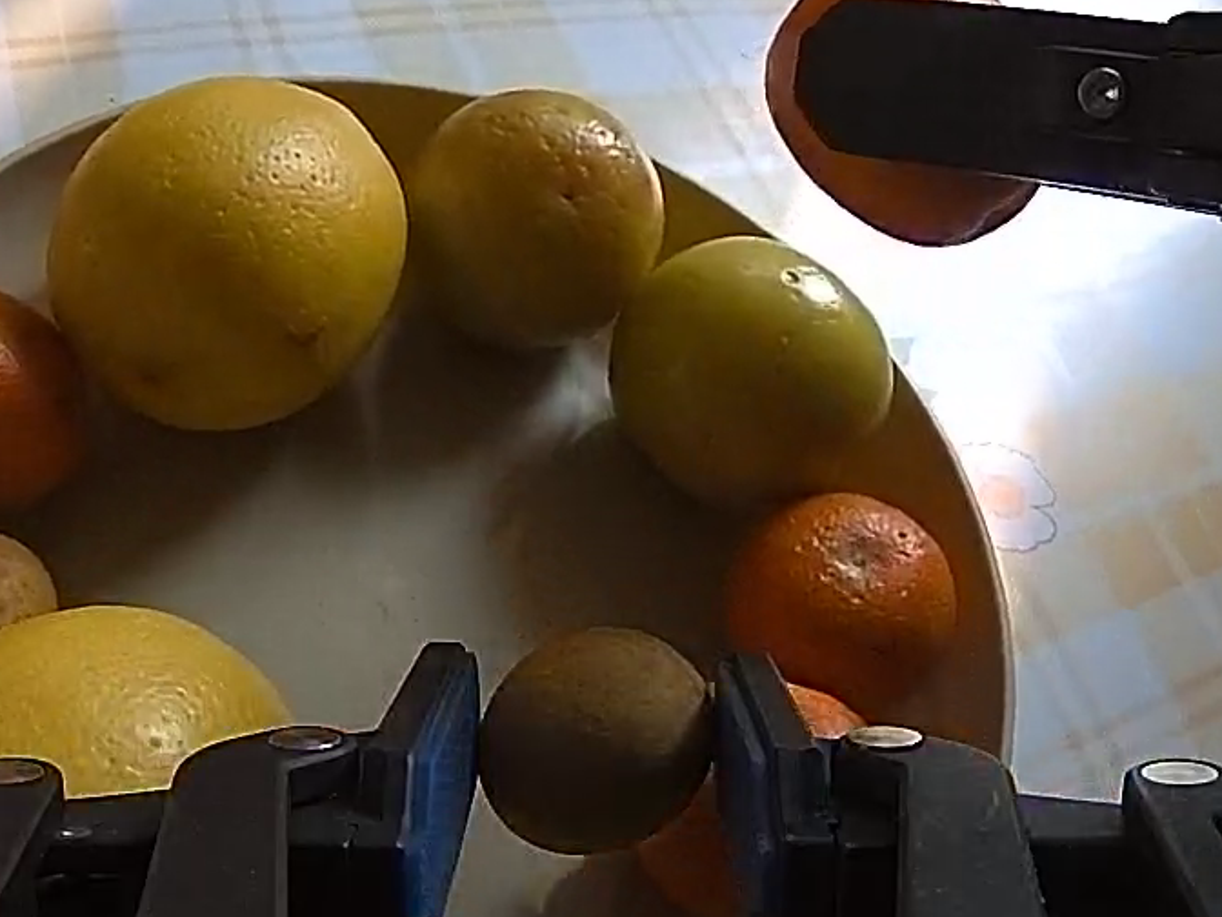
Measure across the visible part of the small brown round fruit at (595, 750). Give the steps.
True span ≈ 2.3 cm
Edges: (595, 628), (595, 854)
Span in pixels = 854 - 628 = 226 px
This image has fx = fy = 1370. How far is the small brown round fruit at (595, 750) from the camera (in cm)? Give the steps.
Distance = focal length · true span / span in pixels = 1370 · 2.3 / 226 = 13.9 cm
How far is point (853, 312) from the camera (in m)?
0.21
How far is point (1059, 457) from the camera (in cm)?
26.9
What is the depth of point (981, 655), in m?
0.20
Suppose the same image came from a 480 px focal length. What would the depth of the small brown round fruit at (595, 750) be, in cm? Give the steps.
Distance = focal length · true span / span in pixels = 480 · 2.3 / 226 = 4.9 cm
